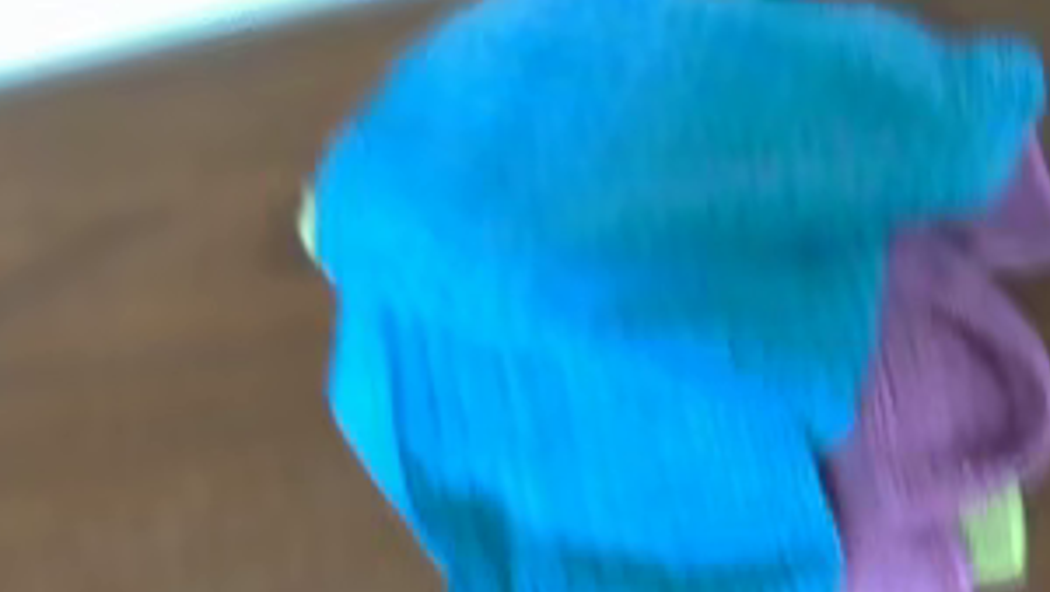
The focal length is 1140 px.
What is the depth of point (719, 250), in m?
0.276
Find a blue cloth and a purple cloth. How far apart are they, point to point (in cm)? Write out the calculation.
Blue cloth: at (635, 162), depth ≈ 28.2 cm
Purple cloth: at (953, 439), depth ≈ 28.0 cm
Offset across the image ≈ 10.4 cm
Depth offset = 28.2 - 28.0 = 0.2 cm
Total distance = sqrt(offset across the image^2 + depth offset^2) = sqrt(10.4^2 + 0.2^2) = 10.4 cm
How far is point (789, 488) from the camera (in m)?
0.283
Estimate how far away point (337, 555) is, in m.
0.351
